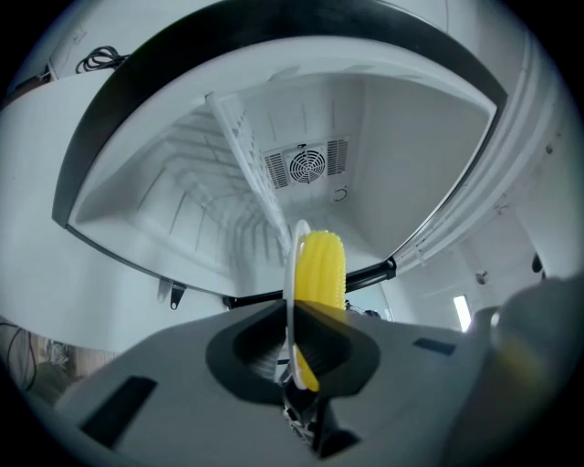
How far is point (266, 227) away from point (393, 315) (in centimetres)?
316.9

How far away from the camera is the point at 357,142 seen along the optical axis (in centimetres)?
25.4

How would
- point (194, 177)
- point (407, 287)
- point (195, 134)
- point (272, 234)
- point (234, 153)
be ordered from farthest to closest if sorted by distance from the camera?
point (407, 287)
point (272, 234)
point (194, 177)
point (195, 134)
point (234, 153)

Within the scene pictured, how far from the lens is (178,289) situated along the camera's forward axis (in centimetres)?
19.4

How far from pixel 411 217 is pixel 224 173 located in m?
0.374

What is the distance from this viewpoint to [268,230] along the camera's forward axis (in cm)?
42.7

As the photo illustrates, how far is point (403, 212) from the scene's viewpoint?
0.699ft

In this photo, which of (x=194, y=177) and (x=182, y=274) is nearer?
(x=182, y=274)

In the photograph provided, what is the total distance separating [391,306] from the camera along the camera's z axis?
2.221 m

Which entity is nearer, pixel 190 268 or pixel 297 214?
pixel 190 268

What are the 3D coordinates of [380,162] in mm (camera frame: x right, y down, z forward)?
(179, -141, 228)

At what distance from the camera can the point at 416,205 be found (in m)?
0.179

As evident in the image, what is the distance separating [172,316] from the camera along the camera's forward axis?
0.177 m

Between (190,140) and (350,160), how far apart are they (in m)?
0.341

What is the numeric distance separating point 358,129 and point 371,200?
0.164 meters

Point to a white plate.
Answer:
(290,279)

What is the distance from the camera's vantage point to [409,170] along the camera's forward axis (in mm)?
169

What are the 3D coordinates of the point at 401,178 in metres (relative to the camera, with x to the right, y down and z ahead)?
(0.192, -0.097, 0.194)
